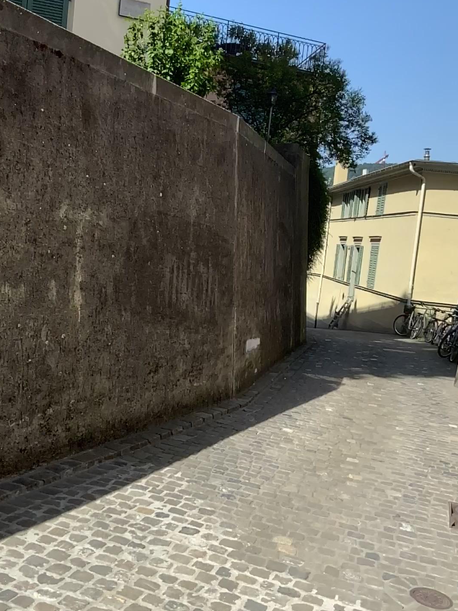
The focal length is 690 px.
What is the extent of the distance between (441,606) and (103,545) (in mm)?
1518

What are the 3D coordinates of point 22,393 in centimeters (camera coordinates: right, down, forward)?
(-117, 50, 388)

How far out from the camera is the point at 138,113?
491 cm

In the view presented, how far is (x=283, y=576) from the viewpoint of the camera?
123 inches

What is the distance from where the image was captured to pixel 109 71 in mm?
4609

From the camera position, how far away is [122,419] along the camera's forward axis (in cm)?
484

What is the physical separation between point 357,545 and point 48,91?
3031mm

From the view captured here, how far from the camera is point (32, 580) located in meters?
2.73

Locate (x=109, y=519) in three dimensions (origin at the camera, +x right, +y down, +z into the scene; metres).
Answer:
(-0.60, 1.06, 3.45)

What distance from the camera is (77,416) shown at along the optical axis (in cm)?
437

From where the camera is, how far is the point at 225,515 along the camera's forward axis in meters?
3.72

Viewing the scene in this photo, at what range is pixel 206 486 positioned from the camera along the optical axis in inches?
163

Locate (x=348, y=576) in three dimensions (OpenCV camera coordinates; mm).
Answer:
(546, 1250, 3235)

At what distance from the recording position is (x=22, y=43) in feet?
12.1
